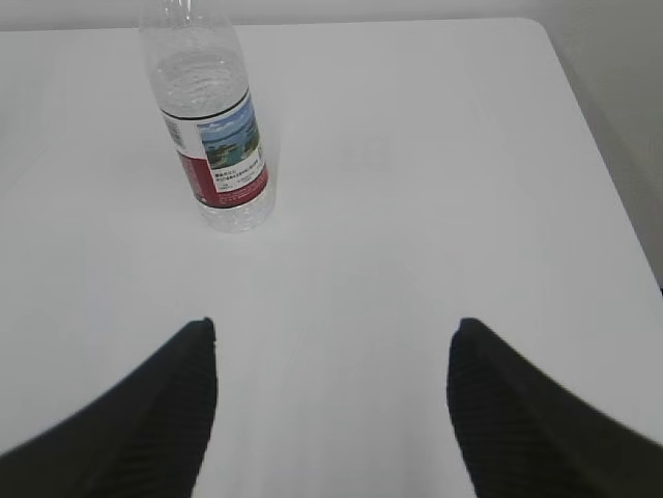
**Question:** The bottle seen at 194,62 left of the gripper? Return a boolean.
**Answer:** True

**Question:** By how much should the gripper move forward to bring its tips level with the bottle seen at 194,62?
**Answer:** Looks like 0.234 meters.

